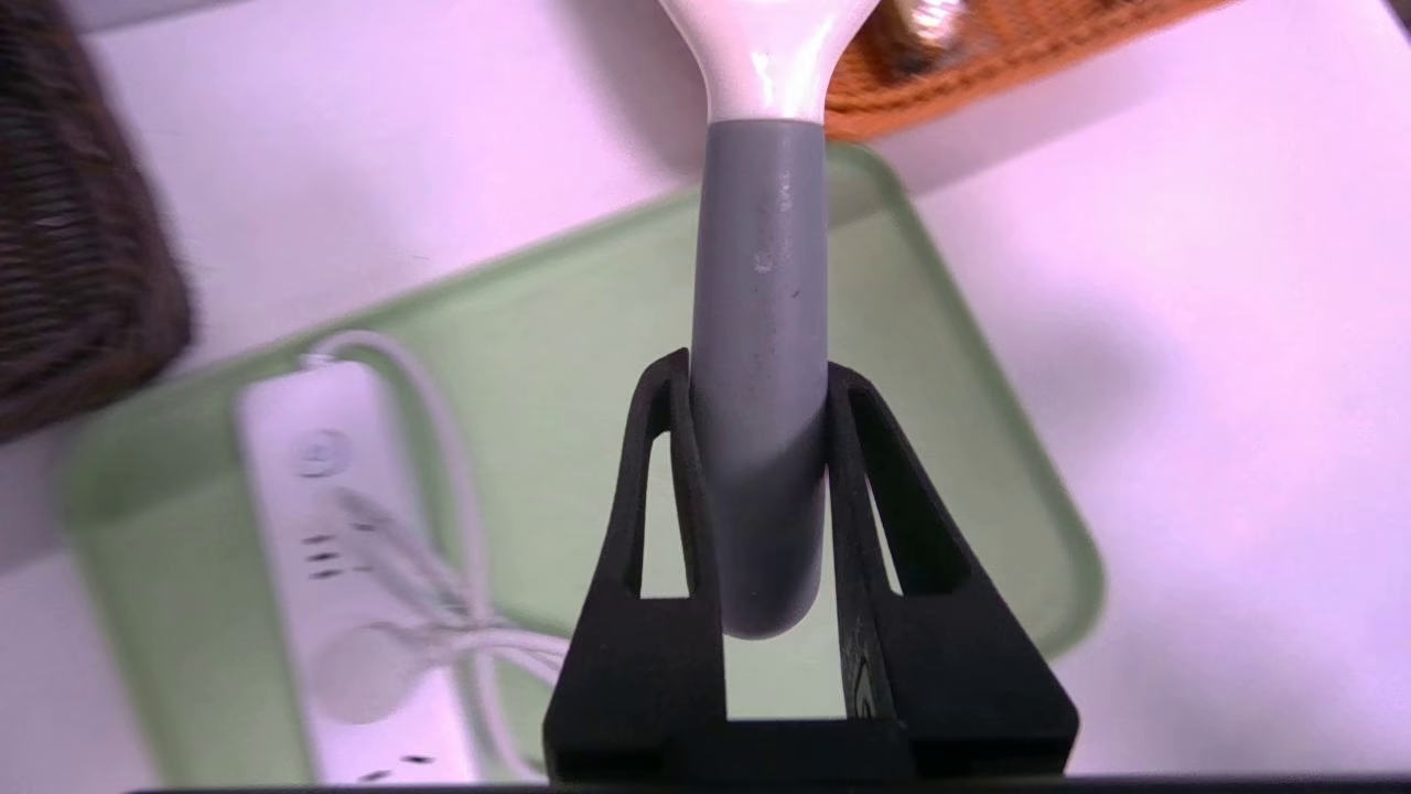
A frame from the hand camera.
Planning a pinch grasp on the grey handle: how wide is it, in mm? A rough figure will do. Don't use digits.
twenty-four millimetres
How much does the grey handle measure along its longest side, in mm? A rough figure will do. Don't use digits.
ninety-one millimetres
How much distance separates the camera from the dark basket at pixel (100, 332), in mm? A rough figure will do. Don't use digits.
one hundred ninety-eight millimetres
